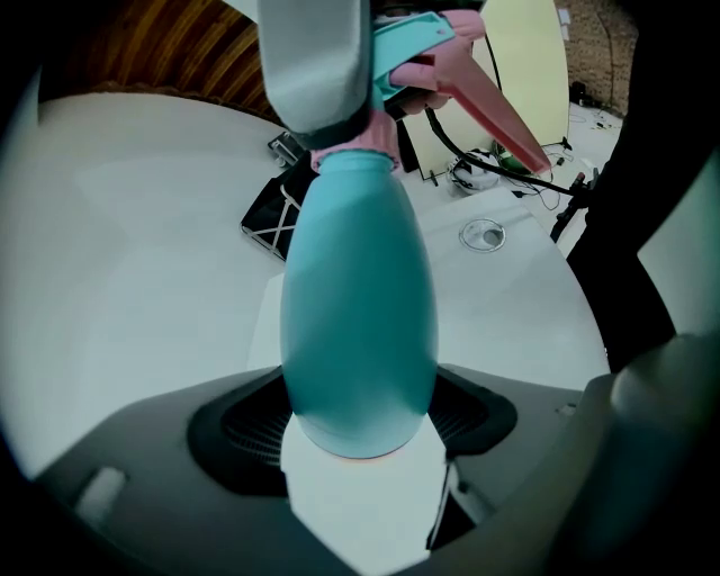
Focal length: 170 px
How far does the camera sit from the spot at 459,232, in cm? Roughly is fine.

24cm

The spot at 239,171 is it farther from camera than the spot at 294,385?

Yes

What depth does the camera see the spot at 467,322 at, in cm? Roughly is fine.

18cm

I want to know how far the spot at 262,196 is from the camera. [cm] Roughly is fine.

128cm

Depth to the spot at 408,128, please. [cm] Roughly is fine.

105cm

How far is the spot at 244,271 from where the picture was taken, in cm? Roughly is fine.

107cm

